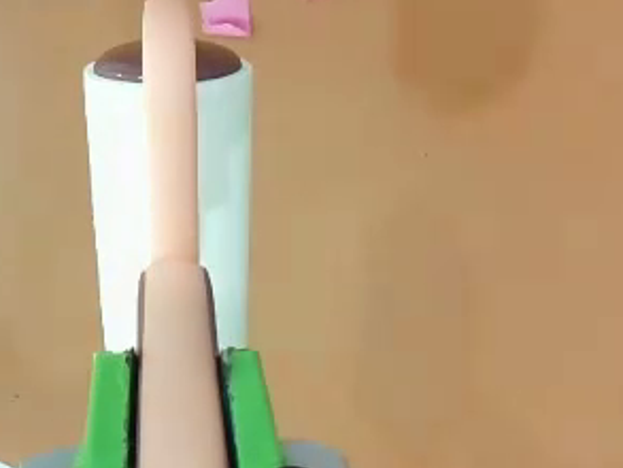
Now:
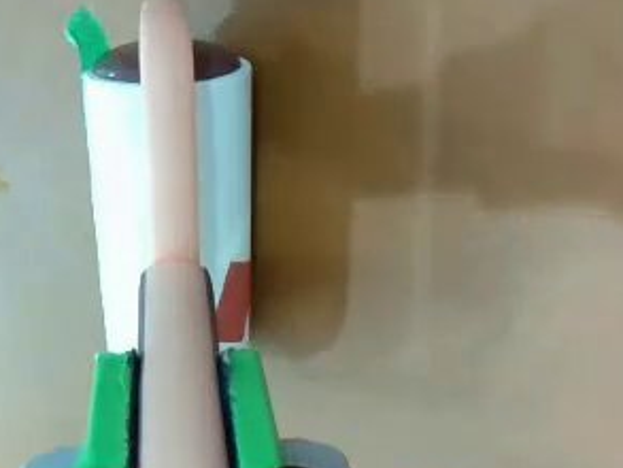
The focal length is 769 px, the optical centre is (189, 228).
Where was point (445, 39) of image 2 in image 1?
out of view
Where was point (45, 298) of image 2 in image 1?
out of view
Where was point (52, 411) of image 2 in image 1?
out of view
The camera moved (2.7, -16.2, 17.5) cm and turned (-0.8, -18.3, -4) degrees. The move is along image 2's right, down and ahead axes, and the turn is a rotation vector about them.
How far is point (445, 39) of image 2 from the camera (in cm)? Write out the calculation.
Match in image 1: out of view, so can't triangulate
Depth by eye ≈ 17.5 cm
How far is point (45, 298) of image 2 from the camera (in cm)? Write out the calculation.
Match in image 1: out of view, so can't triangulate
Depth by eye ≈ 38.3 cm
